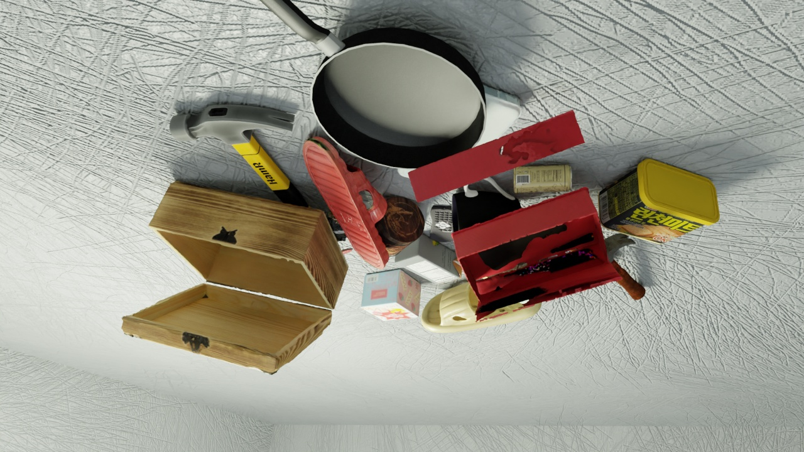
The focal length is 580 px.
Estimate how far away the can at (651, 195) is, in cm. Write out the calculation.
Edges: (607, 186), (717, 222)
Real size across the view ≈ 16.7 cm
Apparent size = √((717 - 607)² + (222 - 186)²) = 116 px
Distance from the camera = focal length · real size / apparent size = 580 · 16.7 / 116 = 83.5 cm
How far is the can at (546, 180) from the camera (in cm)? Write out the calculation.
Edges: (513, 180), (571, 178)
Real size across the view ≈ 8.4 cm
Apparent size = √((571 - 513)² + (180 - 178)²) = 58 px
Distance from the camera = focal length · real size / apparent size = 580 · 8.4 / 58 = 84.0 cm
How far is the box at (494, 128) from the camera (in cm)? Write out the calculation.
Edges: (406, 177), (499, 89)
Real size across the view ≈ 16.8 cm
Apparent size = √((499 - 406)² + (177 - 89)²) = 128 px
Distance from the camera = focal length · real size / apparent size = 580 · 16.8 / 128 = 76.1 cm
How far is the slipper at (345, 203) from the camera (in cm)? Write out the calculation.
Edges: (310, 137), (387, 263)
Real size across the view ≈ 22.3 cm
Apparent size = √((387 - 310)² + (263 - 137)²) = 148 px
Distance from the camera = focal length · real size / apparent size = 580 · 22.3 / 148 = 87.4 cm
